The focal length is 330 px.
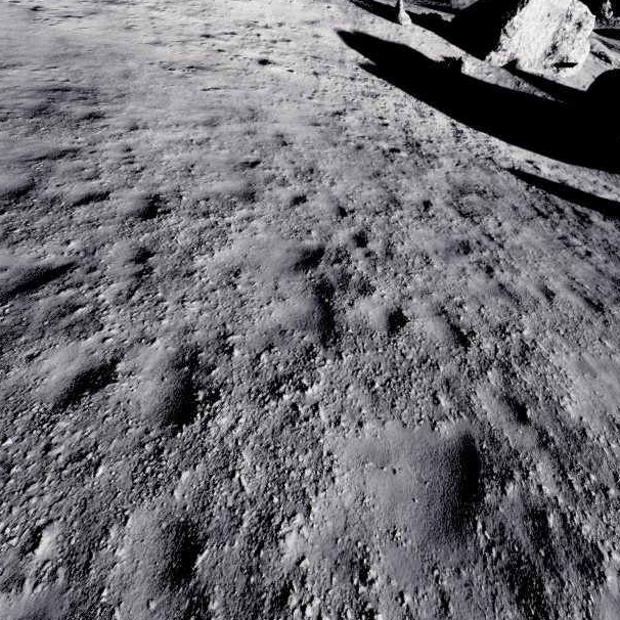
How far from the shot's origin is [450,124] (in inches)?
790

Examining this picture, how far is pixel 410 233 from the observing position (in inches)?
305

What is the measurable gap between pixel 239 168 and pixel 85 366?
20.8 feet

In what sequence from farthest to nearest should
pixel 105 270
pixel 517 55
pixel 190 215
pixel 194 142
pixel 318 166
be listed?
pixel 517 55, pixel 318 166, pixel 194 142, pixel 190 215, pixel 105 270

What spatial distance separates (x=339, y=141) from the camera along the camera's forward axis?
1185 centimetres

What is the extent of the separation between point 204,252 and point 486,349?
15.8 feet

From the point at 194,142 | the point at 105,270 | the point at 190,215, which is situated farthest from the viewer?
the point at 194,142

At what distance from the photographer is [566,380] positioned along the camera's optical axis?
487 centimetres

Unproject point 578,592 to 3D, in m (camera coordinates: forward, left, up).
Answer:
(2.81, -2.36, -2.48)

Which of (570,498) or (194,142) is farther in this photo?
(194,142)

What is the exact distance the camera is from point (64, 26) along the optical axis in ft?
42.0

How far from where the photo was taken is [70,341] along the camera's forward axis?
3852mm

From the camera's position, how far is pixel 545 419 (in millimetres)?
4198

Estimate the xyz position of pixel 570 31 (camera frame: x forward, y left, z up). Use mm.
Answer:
(31054, -24654, 26369)

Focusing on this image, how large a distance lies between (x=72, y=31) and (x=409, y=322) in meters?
16.9

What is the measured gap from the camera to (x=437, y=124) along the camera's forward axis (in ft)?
62.1

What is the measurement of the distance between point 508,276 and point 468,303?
199cm

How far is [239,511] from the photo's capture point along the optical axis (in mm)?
2842

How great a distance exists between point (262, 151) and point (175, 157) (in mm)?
2518

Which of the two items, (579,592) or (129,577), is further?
(579,592)

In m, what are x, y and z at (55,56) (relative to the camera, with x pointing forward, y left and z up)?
(10.79, 8.22, 8.20)

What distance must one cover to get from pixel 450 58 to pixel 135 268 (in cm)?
3713

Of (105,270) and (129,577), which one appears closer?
(129,577)
